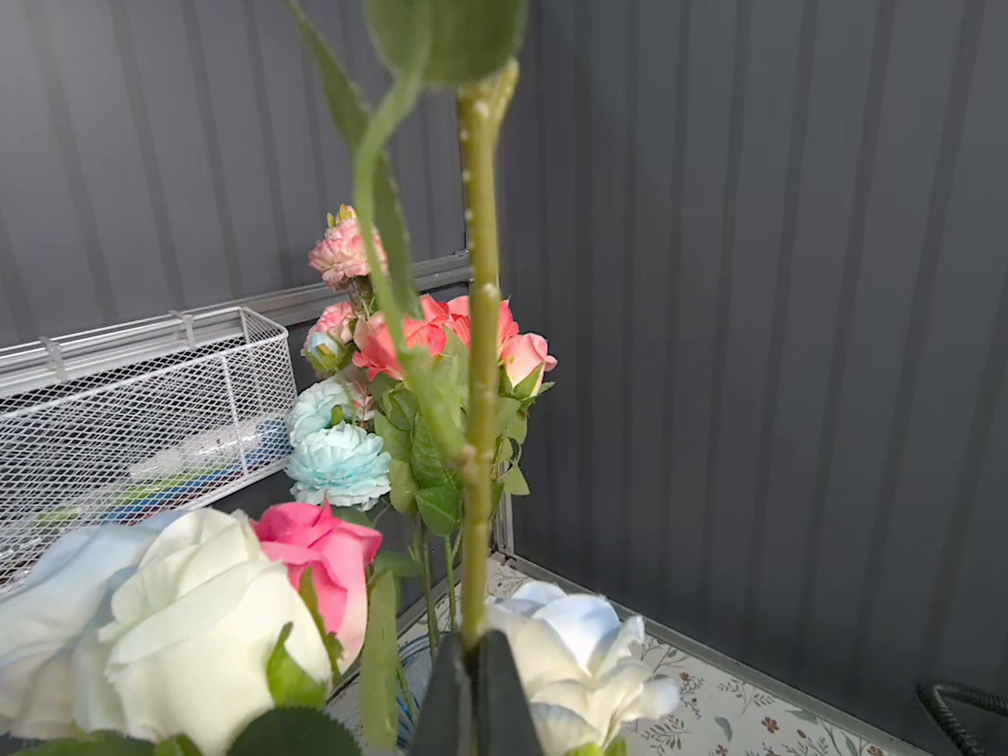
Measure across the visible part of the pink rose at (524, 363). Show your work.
True span ≈ 4.9 cm
Opposite edges: (510, 385), (542, 337)
Span in the image = √((542 - 510)² + (385 - 337)²) = 58 px
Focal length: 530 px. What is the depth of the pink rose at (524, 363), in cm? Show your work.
Depth = focal length · true span / span in the image = 530 · 4.9 / 58 = 44.8 cm
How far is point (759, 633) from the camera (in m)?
0.672
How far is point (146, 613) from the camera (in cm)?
12.5
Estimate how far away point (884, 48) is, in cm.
45.0
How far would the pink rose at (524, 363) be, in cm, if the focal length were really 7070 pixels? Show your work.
Depth = focal length · true span / span in the image = 7070 · 4.9 / 58 = 597.3 cm
